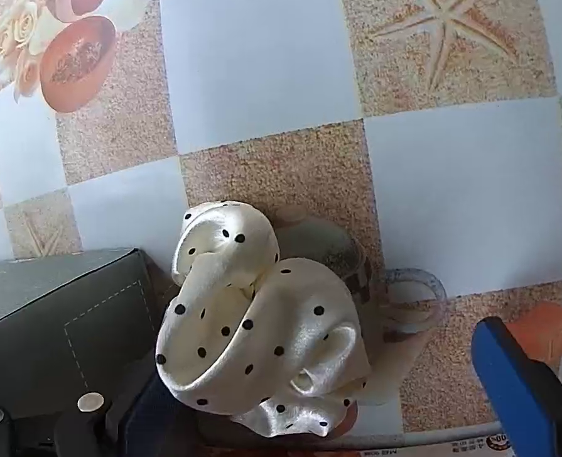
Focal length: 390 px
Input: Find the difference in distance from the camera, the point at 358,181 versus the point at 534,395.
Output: 5.4 cm.
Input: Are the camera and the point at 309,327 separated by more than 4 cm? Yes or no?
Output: Yes.
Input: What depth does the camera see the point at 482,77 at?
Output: 10.2 cm.
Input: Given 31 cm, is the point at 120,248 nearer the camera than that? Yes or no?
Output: Yes.
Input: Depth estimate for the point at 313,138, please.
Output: 12.2 cm.
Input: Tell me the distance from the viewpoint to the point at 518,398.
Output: 7.2 cm.
